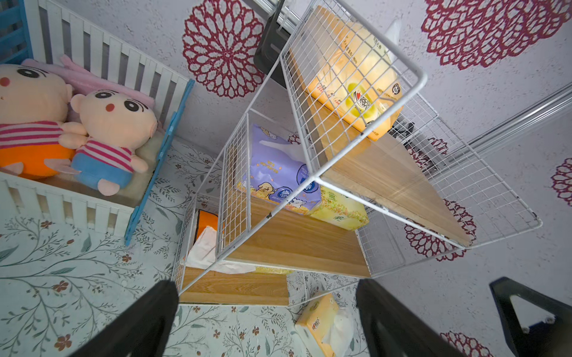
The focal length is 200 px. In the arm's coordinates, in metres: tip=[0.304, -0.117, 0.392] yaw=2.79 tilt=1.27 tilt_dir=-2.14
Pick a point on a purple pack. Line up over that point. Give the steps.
Purple pack: pixel (278, 169)
Spot straight below the gripper: (138, 344)
Gap right in the image ~ 0.068 m
Gap up in the image ~ 0.177 m
Image right, in the arm's axes = (cos(yaw), sin(yaw)) = (cos(2.79), sin(2.79)) = (-0.939, 0.344)
Image up, in the arm's axes = (-sin(yaw), cos(yaw)) = (-0.344, -0.939)
Move = gap right * image right + gap up * image up = 0.068 * (-0.939, 0.344) + 0.177 * (-0.344, -0.939) = (-0.125, -0.143) m
New position = tip + move = (0.304, -0.117) + (-0.125, -0.143) = (0.179, -0.260) m
Length of the move = sqrt((-0.125)**2 + (-0.143)**2) = 0.190 m
Lined up to begin with (within 0.02 m)? 0.190 >= 0.02, so no
